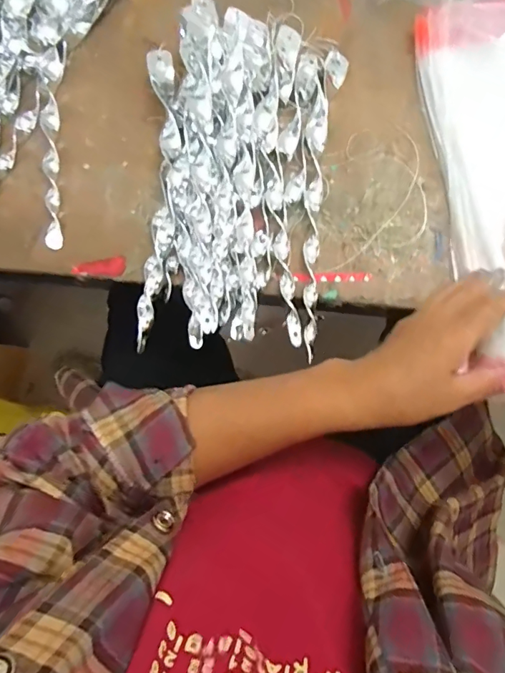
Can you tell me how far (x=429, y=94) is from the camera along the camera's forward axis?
1.312ft

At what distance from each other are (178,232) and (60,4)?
1.017ft

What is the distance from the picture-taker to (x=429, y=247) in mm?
387

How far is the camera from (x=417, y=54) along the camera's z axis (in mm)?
403

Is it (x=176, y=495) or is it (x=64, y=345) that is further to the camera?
(x=64, y=345)

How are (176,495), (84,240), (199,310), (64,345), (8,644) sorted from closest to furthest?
1. (8,644)
2. (176,495)
3. (199,310)
4. (84,240)
5. (64,345)

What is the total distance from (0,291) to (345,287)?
38.48 inches

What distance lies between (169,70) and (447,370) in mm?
383

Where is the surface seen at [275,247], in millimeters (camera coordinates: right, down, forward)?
(21, -82, 400)

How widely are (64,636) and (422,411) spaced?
219 millimetres

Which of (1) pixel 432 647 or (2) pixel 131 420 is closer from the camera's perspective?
(1) pixel 432 647

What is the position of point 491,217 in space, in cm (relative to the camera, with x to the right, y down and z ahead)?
(22.7, -11.4, 39.7)

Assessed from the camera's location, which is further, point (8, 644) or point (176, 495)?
point (176, 495)

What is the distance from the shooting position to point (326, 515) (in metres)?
0.35

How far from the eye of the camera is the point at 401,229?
0.39m

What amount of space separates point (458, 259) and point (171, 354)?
0.38m

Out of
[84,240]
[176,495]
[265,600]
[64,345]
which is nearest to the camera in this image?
[265,600]

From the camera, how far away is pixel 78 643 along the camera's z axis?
0.714 feet

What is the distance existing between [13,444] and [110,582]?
0.11 meters

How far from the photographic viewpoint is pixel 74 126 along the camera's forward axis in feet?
1.50

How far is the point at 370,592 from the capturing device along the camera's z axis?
0.893ft

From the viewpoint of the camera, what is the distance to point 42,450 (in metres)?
0.31

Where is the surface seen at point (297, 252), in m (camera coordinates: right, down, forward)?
(0.042, -0.079, 0.405)
